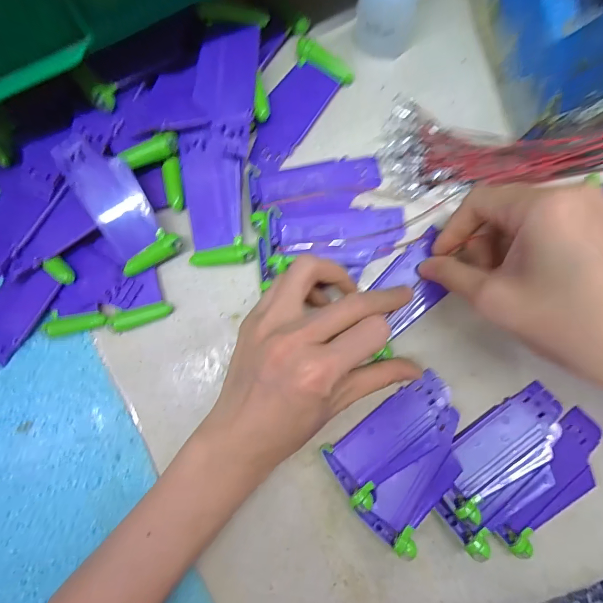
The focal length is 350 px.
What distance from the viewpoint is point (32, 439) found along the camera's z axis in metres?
0.245

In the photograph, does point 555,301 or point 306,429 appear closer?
point 555,301

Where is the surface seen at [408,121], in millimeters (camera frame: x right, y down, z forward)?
(71, -119, 235)

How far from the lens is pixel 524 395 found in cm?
22.4

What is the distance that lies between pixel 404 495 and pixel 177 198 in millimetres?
242

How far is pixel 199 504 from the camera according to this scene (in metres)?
0.196

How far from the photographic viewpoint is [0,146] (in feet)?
0.794

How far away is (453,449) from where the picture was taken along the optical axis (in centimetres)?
21.9

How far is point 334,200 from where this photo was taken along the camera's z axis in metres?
0.238

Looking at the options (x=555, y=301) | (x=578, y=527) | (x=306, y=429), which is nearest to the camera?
(x=555, y=301)

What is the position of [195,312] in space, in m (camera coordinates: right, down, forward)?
(-0.073, 0.007, 0.246)

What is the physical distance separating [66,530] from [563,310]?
324 mm

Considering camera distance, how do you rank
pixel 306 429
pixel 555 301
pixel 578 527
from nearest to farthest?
pixel 555 301
pixel 306 429
pixel 578 527

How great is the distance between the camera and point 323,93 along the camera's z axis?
244 mm

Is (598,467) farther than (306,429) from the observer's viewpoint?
Yes

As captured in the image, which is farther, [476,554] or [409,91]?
[409,91]

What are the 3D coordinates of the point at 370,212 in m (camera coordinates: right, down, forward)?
(0.046, -0.059, 0.236)

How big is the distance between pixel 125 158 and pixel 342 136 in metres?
0.142

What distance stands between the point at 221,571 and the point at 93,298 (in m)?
0.200

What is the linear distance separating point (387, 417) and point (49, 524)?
23.9 centimetres

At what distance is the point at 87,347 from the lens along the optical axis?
0.249 m

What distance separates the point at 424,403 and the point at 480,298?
0.084 metres

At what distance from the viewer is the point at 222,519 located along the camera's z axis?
203 mm
